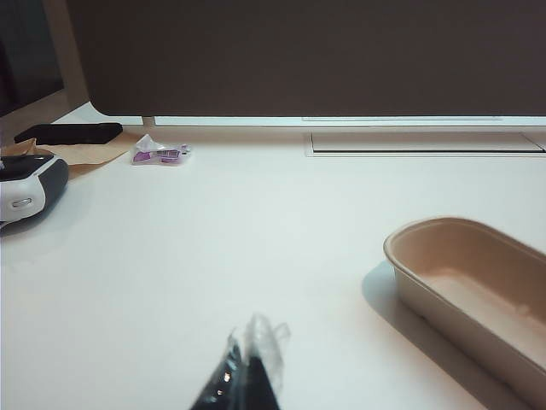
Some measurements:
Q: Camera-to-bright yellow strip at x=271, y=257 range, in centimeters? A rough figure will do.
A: bright yellow strip not visible
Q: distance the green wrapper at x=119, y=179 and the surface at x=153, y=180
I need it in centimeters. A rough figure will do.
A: not in view
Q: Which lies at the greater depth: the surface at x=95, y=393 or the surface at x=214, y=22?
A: the surface at x=214, y=22
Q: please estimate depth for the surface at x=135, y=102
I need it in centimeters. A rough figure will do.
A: approx. 73 cm
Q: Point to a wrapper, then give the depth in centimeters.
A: x=159, y=152, 61 cm
